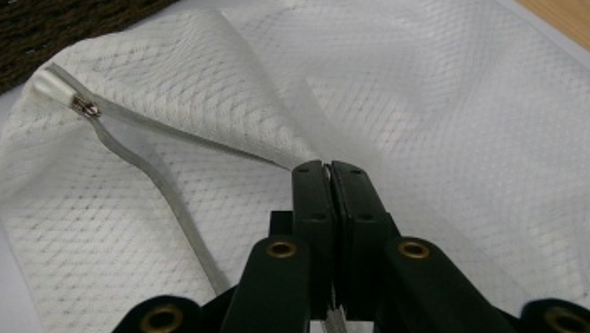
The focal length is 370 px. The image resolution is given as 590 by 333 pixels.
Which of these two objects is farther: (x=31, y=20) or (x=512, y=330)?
(x=31, y=20)

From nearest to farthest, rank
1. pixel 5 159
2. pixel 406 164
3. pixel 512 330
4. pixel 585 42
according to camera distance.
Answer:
1. pixel 512 330
2. pixel 5 159
3. pixel 406 164
4. pixel 585 42

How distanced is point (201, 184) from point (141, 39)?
8.5cm

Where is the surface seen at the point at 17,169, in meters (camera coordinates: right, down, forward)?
(-0.146, 0.002, 0.190)

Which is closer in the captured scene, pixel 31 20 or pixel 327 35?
pixel 31 20

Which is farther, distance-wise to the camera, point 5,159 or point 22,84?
point 22,84

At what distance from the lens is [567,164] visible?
9.63 inches

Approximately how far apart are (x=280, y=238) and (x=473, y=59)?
25.6cm

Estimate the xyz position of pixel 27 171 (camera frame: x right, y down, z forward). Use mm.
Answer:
(-144, 3, 195)

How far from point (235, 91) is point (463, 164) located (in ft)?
0.515

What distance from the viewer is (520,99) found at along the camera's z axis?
0.264 metres

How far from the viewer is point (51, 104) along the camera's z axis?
0.599ft

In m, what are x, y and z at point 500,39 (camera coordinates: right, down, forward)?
(0.156, -0.097, 0.278)

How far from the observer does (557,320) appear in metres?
0.057

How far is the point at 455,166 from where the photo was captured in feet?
0.784

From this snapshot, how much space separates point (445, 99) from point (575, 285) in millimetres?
140

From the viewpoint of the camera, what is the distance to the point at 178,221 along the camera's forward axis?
21.0cm

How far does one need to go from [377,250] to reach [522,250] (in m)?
0.186

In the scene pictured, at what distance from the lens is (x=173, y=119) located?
17.7 cm

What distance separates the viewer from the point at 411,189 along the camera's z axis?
0.229 m

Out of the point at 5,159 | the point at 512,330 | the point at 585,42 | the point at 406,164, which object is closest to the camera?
the point at 512,330

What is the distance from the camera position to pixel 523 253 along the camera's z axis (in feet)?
0.713

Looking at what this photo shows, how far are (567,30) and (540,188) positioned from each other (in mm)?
147
